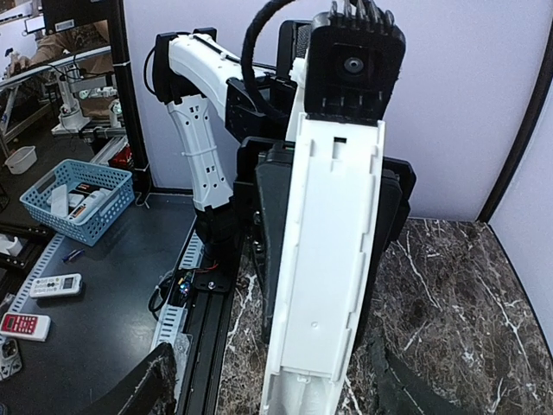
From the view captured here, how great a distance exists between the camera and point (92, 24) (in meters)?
0.804

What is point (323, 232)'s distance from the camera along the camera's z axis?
9.4 cm

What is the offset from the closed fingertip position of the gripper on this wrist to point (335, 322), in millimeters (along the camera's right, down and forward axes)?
(22, -14, -1)

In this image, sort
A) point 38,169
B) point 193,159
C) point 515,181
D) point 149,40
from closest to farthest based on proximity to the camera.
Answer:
point 193,159, point 149,40, point 515,181, point 38,169

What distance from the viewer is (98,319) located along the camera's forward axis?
47.6cm

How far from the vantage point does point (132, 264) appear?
58.4 centimetres

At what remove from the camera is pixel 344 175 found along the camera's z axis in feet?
0.305

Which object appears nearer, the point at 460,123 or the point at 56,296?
the point at 56,296

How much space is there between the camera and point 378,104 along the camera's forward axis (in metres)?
0.108

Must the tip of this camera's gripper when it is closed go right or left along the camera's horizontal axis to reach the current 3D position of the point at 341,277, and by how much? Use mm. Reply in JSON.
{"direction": "right", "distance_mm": 24}

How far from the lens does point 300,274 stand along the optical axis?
95 millimetres

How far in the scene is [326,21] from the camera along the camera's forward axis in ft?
0.285

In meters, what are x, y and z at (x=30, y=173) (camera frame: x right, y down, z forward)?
(-2.322, -0.341, 2.234)

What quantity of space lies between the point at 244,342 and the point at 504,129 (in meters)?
0.806

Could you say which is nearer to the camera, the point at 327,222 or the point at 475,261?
the point at 327,222

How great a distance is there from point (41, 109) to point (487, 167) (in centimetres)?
420.7

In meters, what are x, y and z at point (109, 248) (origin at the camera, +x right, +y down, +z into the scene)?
(-0.367, 0.093, 0.613)

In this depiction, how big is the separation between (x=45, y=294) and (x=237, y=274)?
41.6 cm

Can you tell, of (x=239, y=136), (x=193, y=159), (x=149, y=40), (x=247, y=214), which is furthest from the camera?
(x=149, y=40)

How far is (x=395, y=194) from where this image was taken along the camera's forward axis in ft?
0.484

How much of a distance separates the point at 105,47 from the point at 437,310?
3.349 feet

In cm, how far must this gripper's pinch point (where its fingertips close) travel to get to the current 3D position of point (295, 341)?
1.1

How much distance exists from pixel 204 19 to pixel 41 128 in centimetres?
371.9

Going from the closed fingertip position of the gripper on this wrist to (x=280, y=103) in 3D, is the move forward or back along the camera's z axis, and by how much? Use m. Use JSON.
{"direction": "forward", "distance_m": 0.149}

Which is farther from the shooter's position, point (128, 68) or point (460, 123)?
point (460, 123)

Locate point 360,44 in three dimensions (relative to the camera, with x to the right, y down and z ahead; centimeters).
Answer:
(3.3, -5.8, 9.0)

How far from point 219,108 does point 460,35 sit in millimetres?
559
